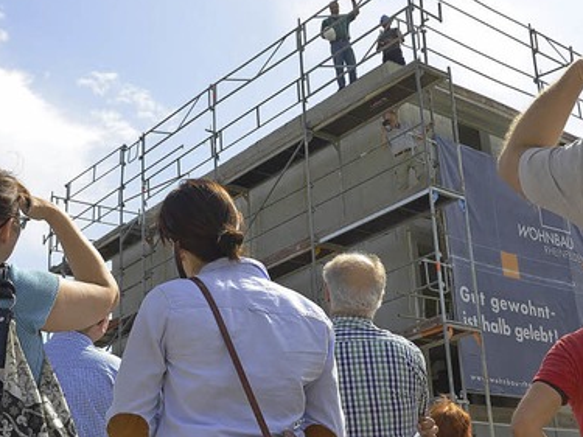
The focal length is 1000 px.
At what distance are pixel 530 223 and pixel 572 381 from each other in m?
10.9

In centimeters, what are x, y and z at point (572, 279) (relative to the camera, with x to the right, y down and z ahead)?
(397, 86, 1410)

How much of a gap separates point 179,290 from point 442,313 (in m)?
9.17

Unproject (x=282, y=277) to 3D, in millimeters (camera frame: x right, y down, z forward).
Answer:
(-138, 873, 14761)

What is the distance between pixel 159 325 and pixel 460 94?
12.6 meters

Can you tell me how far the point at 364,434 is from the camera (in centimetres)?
365

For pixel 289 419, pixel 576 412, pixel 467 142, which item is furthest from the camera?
pixel 467 142

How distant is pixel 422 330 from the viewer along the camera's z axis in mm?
11709

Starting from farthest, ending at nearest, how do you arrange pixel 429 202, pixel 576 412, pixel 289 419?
pixel 429 202 → pixel 576 412 → pixel 289 419

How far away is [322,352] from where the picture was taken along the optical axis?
2.59 m

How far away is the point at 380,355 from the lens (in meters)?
3.79

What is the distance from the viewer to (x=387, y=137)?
43.9 ft

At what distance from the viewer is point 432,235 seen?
502 inches

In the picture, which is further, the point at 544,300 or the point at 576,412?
the point at 544,300

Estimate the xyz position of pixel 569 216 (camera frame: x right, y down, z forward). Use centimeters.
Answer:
(62, 0, 223)

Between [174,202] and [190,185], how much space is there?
0.25 ft

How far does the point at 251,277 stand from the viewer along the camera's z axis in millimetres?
2629

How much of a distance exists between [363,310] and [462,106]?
1131cm

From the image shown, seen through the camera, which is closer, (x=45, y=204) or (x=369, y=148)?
(x=45, y=204)

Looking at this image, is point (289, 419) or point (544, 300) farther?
point (544, 300)

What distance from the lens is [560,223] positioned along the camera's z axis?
1441 centimetres

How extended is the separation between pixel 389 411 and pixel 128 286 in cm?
1474

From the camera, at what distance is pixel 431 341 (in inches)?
468
